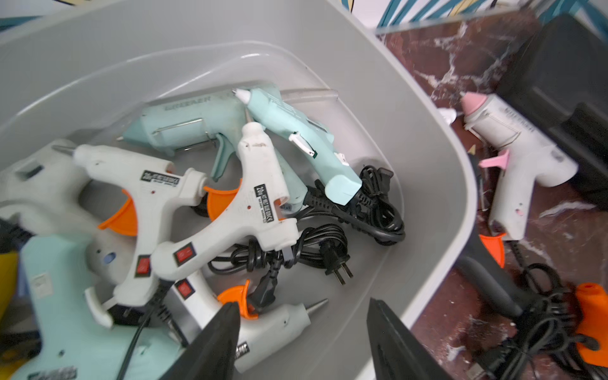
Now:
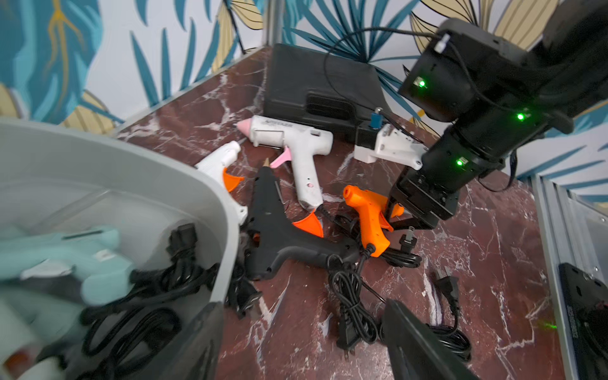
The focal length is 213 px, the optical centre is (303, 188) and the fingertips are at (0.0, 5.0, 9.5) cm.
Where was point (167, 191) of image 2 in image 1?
[391, 129]
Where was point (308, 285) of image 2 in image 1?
[455, 304]
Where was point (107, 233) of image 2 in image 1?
[328, 135]
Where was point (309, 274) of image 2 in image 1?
[461, 294]
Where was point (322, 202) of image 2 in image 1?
[520, 240]
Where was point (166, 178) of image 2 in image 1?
[410, 118]
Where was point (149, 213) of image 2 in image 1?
[351, 135]
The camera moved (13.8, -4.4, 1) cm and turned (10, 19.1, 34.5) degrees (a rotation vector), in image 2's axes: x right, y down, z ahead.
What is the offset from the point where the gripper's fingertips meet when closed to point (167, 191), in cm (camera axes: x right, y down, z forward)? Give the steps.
Match in image 1: (391, 129)
Lens distortion: small
Without the rotation = (391, 129) rotated by (-10, -19.1, -34.5) degrees = (284, 152)
Disparity in x = 284 − 167 = 117 px
Pixels from centre = 284 − 303 = -19 px
Depth = (focal length × move right − pixels from centre × move ahead) / disparity = (213 × 13.8 − (-19) × 1) / 117 = (2939.4 − (-19)) / 117 = 2958.4 / 117 = 25.3 cm
Right of the camera = (x − centre x) × depth / focal length = (167 − 303) × 25.3 / 213 = -16.2 cm
Down from the camera = (y − centre y) × depth / focal length = (191 − 188) × 25.3 / 213 = 0.4 cm
Offset = (right, down, depth) − fingertips = (-16.2, 0.4, 25.3) − (0.0, 5.0, 9.5) = (-16.2, -4.6, 15.8) cm
Between the fingers? no
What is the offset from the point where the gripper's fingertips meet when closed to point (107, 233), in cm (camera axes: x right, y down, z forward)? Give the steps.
Match in image 1: (328, 135)
Lens distortion: small
Without the rotation = (328, 135) rotated by (-10, -19.1, -34.5) degrees = (236, 186)
Disparity in x = 236 − 107 = 129 px
Pixels from centre = 236 − 303 = -67 px
Depth = (focal length × move right − pixels from centre × move ahead) / disparity = (213 × 13.8 − (-67) × 1) / 129 = (2939.4 − (-67)) / 129 = 3006.4 / 129 = 23.3 cm
Right of the camera ≈ -21.5 cm
Down from the camera ≈ 4.5 cm
Offset = (right, down, depth) − fingertips = (-21.5, 4.5, 23.3) − (0.0, 5.0, 9.5) = (-21.5, -0.5, 13.8) cm
Between the fingers? no
